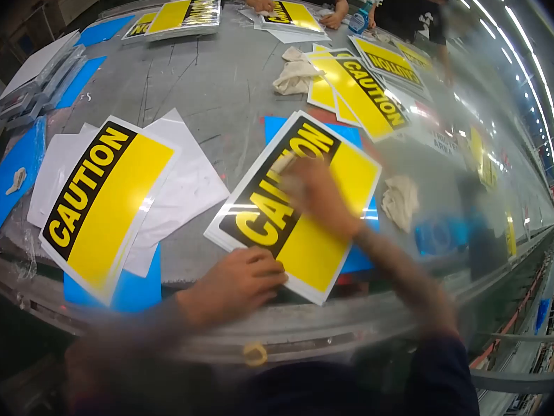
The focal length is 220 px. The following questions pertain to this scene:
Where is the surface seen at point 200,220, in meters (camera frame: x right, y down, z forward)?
(-0.139, 0.023, 0.375)

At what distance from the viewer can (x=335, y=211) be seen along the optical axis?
361 mm

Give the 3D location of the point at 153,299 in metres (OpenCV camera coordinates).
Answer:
(-0.213, 0.157, 0.306)

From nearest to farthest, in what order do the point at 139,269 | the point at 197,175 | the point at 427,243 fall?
1. the point at 139,269
2. the point at 197,175
3. the point at 427,243

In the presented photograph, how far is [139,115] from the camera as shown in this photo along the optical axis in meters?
0.403

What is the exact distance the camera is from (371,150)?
0.506m

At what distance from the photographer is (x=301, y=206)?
398 millimetres

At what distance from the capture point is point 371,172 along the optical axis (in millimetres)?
481

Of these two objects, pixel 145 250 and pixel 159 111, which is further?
pixel 159 111

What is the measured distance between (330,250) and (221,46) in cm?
65.2

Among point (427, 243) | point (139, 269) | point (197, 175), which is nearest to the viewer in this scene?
point (139, 269)

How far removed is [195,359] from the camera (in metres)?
0.276

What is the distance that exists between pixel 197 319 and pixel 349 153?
1.504 ft

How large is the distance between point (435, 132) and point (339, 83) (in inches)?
16.81

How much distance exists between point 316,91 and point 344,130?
0.450ft

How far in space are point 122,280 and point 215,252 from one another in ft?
0.618

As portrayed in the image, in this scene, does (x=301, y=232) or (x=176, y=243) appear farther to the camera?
(x=301, y=232)

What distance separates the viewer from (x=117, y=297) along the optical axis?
28.5cm

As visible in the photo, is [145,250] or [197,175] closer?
[145,250]

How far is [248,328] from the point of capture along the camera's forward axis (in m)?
0.319

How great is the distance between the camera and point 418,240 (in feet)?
1.540

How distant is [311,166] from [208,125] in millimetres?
240

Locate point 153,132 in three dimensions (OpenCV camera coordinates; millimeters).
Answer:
(-266, -164, 393)
